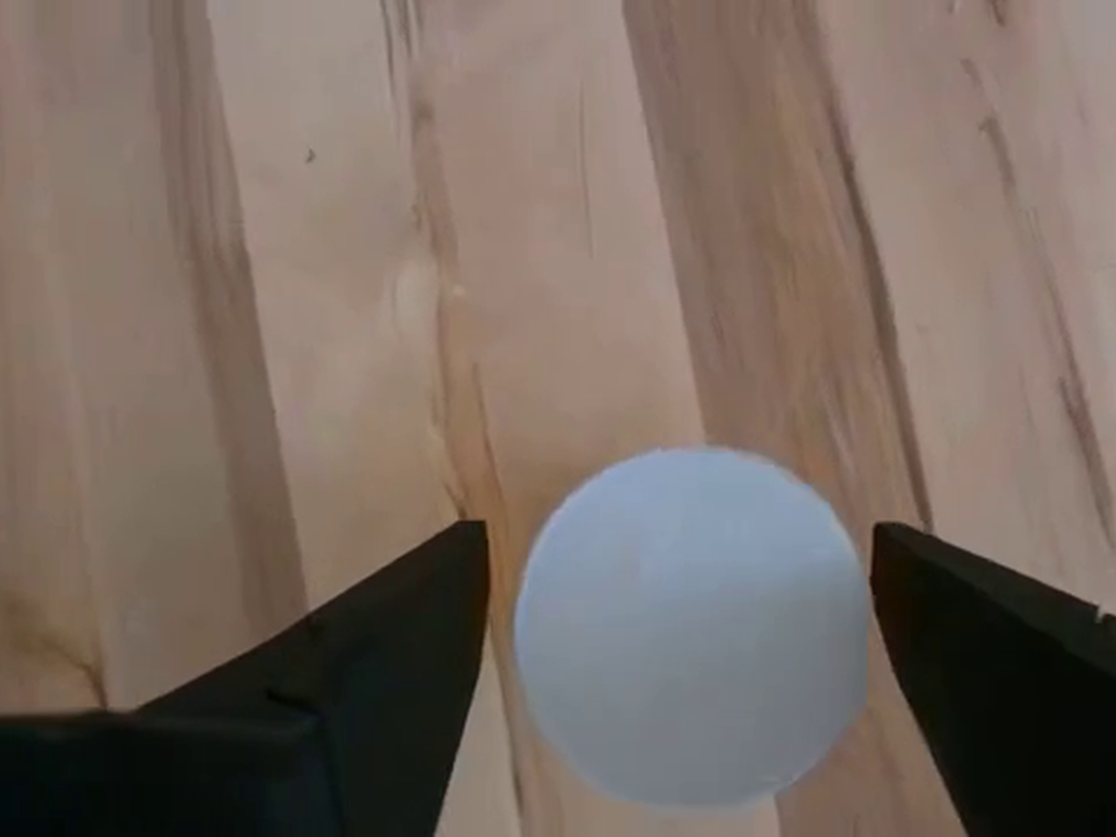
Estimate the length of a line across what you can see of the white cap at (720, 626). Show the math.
True size ≈ 4.4 cm
Edge pixels: (514, 626), (866, 626)
Size in pixels = 866 - 514 = 352 px
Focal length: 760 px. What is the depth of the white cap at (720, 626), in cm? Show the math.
Distance from the camera = focal length * true size / size in pixels = 760 * 4.4 / 352 = 9.5 cm
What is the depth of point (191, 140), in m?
0.156
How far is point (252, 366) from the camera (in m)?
0.155
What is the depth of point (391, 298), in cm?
15.6
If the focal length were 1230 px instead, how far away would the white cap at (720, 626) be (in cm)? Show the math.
Distance from the camera = focal length * true size / size in pixels = 1230 * 4.4 / 352 = 15.4 cm
